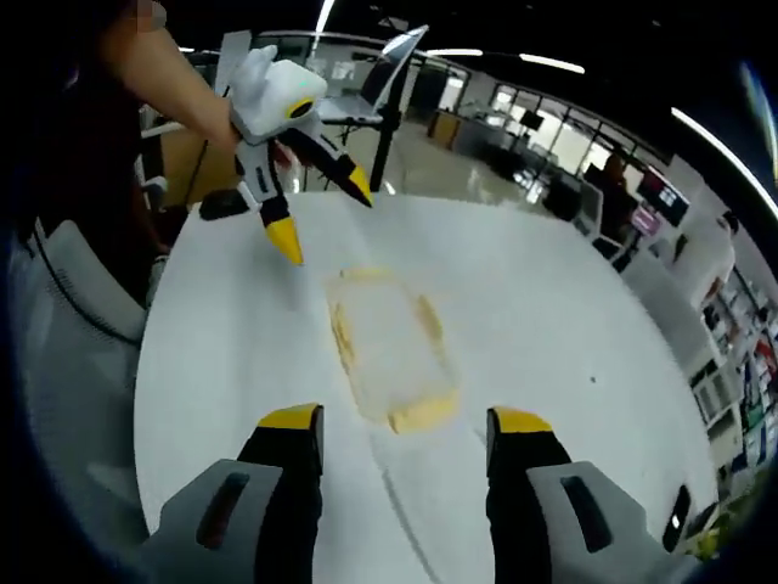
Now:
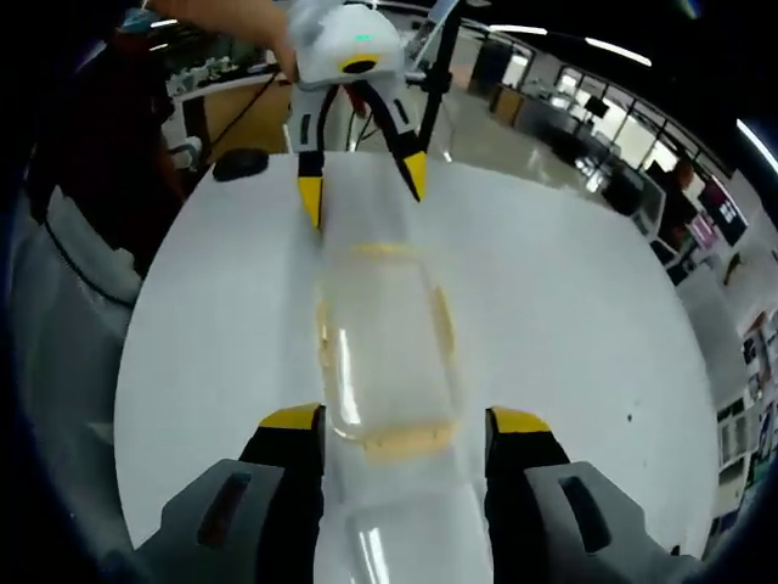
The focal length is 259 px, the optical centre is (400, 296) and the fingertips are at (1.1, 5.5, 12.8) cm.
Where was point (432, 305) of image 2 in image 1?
[417, 311]
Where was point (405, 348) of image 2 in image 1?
[402, 346]
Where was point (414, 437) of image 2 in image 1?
[425, 413]
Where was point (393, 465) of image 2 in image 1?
[412, 437]
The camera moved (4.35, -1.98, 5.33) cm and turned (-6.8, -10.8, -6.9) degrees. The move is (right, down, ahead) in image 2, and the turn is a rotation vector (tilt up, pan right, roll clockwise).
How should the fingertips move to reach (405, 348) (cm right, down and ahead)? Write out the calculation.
Match in image 1: (402, 346)
Lens distortion: small
Corrected for the turn = (402, 346) rotated by (6.8, 10.8, 6.9) degrees = (447, 318)
Parallax in x = 447 − 405 = 42 px
Pixels from centre = 447 − 400 = 47 px
Depth = (focal length × move right − pixels from centre × move ahead) / parallax = (259 × 4.35 − 47 × 5.33) / 42 = (1126.65 − 250.51) / 42 = 876.14 / 42 = 20.9 cm
Right of the camera = (x − centre x) × depth / focal length = (405 − 400) × 20.9 / 259 = 0.4 cm
Down from the camera = (y − centre y) × depth / focal length = (348 − 296) × 20.9 / 259 = 4.2 cm
Offset = (right, down, depth) − fingertips = (0.4, 4.2, 20.9) − (1.1, 5.5, 12.8) = (-0.7, -1.3, 8.1) cm
Between the fingers? no
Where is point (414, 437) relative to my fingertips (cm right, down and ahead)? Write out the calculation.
Match in image 1: (425, 413)
Lens distortion: too large to triangulate
Depth by eye ≈ 17.3 cm
Right of the camera ≈ 1.0 cm
Down from the camera ≈ 10.5 cm
Offset = (right, down, depth) − fingertips = (1.0, 10.5, 17.3) − (1.1, 5.5, 12.8) = (-0.1, 5.0, 4.5) cm
Between the fingers? no
